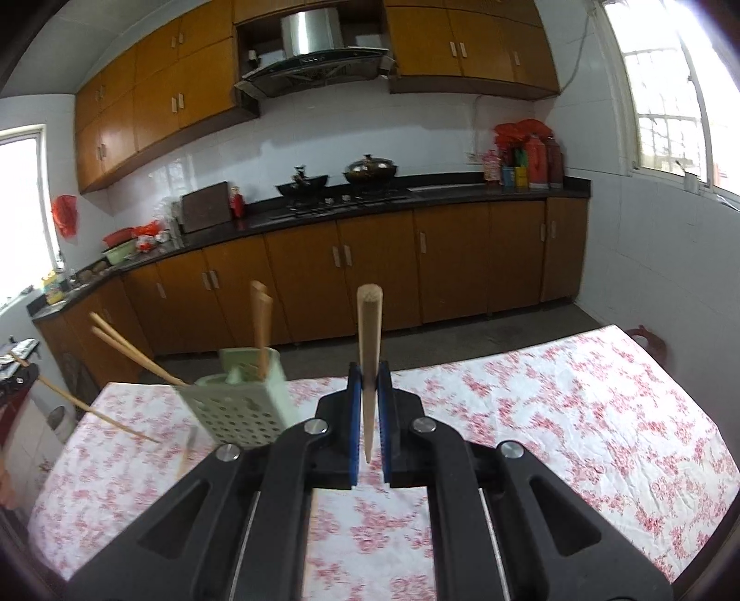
**Is the surface at <385, 62> nearer the camera than the surface at <436, 175>, or is it the reverse?**
surface at <385, 62>

**camera to the surface at <542, 123> distance pls
I need it in centimeters. Digits only.**
148

**Report the depth value at the surface at <537, 258>. I need it in centimeters. Digits only.**
144

**camera distance: the surface at <253, 157> less than the surface at <475, 456>? (yes/no)**
No

